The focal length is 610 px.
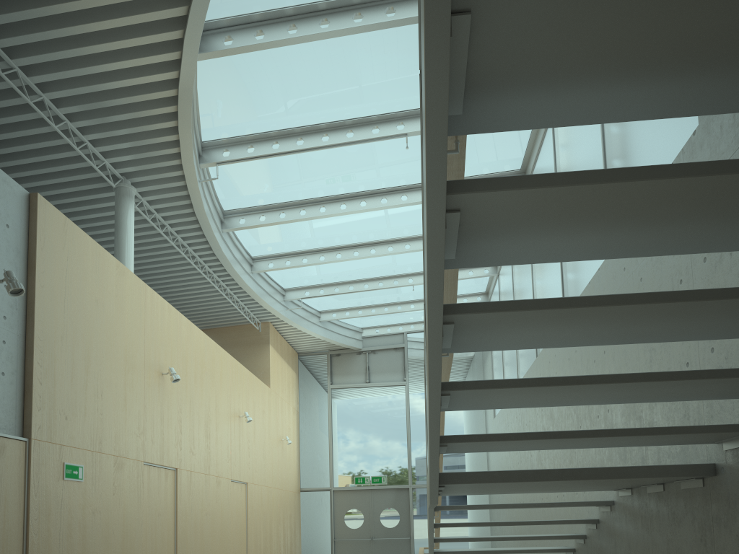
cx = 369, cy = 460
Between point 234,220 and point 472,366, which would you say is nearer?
point 234,220

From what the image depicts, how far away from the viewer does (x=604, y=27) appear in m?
1.25

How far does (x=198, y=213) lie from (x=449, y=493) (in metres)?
5.50

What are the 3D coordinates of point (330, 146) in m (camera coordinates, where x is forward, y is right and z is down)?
(7.25, -0.47, -3.72)

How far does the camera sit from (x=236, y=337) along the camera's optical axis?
42.5ft

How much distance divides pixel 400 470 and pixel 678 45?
1409cm

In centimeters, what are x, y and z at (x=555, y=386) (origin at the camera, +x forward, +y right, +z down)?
(248, 75, -30)

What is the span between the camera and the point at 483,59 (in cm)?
133

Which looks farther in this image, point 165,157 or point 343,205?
point 343,205

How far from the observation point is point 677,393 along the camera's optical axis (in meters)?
2.70

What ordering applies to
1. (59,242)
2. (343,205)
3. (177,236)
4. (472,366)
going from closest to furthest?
(59,242)
(177,236)
(343,205)
(472,366)

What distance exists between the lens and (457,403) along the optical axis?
2.80 meters

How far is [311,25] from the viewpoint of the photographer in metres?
5.55

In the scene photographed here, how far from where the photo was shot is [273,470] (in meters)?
12.8

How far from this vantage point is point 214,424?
9.25 metres

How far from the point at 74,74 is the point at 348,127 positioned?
10.0 ft

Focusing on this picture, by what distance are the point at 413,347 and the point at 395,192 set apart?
22.5 feet

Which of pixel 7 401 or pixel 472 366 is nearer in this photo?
pixel 7 401

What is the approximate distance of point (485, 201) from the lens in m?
1.63

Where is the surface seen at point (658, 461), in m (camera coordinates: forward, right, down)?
(4.16, 1.96, 0.01)

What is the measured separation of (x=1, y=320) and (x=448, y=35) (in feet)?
15.2

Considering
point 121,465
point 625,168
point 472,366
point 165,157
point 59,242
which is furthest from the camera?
point 472,366

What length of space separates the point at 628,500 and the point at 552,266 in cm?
366
